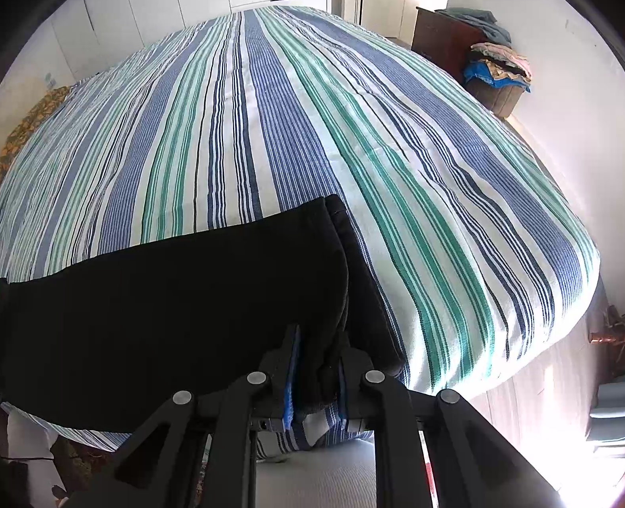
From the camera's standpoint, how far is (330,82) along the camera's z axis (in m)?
0.280

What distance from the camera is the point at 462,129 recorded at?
231mm

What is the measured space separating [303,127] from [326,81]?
0.121m

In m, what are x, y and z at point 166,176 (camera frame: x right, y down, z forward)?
(-0.155, -0.084, 0.218)

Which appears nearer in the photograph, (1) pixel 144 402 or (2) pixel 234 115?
(1) pixel 144 402

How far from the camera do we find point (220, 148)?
22.8 centimetres

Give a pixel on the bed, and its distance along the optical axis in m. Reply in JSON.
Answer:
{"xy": [270, 113], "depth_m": 0.251}

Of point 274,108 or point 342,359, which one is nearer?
point 342,359

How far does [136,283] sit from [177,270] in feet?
0.130

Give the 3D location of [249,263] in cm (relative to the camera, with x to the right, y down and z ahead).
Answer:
(-3.8, 0.6, 14.2)

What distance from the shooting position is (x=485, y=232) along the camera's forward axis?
0.524 ft

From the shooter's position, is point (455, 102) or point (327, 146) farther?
point (455, 102)

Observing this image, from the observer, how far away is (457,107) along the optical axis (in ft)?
0.846

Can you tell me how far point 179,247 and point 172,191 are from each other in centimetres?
8.7

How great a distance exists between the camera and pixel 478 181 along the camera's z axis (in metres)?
0.192

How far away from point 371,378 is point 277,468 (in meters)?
0.102

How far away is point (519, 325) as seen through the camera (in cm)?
11.5

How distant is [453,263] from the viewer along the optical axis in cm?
14.6
